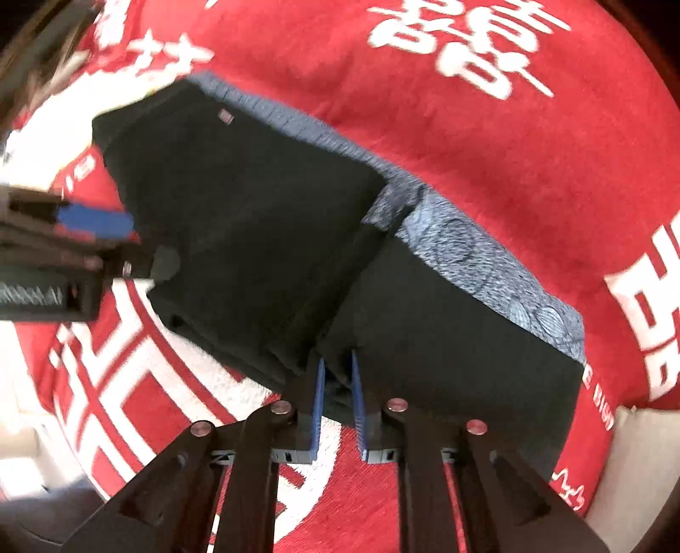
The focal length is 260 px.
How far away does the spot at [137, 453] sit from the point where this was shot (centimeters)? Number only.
12.3
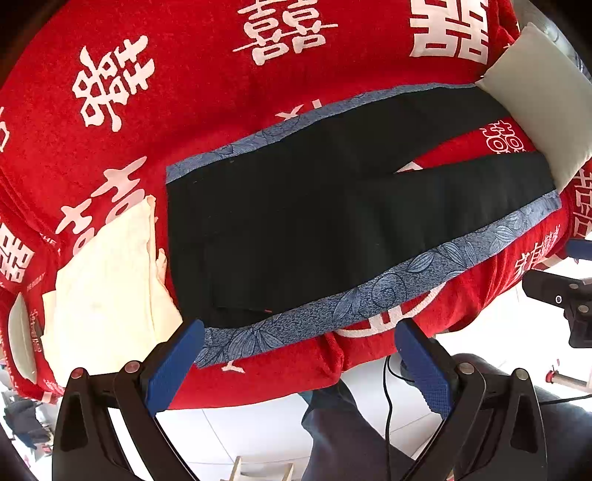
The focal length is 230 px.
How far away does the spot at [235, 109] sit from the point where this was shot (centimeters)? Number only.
37.4
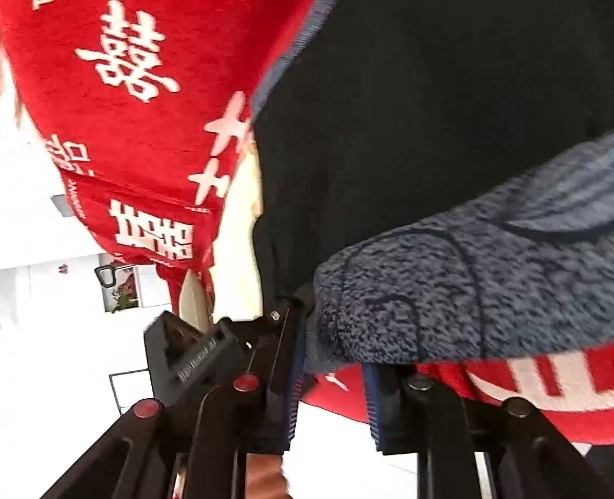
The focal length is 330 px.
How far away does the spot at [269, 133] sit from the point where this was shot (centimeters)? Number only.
36.4
